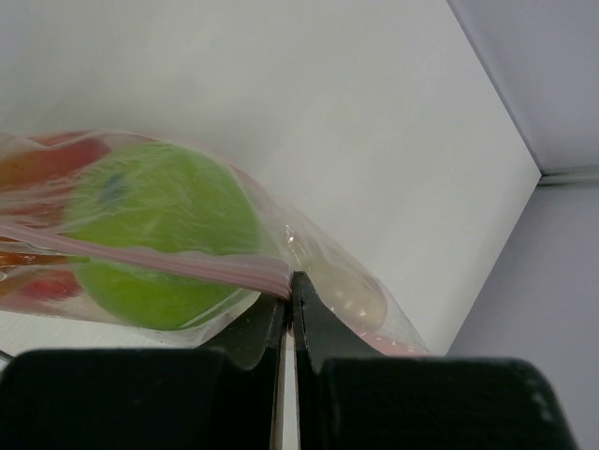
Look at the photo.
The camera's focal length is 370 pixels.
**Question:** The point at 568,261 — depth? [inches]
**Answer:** 23.8

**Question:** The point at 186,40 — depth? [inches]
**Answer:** 14.7

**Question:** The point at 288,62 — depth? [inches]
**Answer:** 17.0

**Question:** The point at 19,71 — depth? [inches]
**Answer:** 12.1

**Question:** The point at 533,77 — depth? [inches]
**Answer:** 23.9

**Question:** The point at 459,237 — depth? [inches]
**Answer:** 23.6

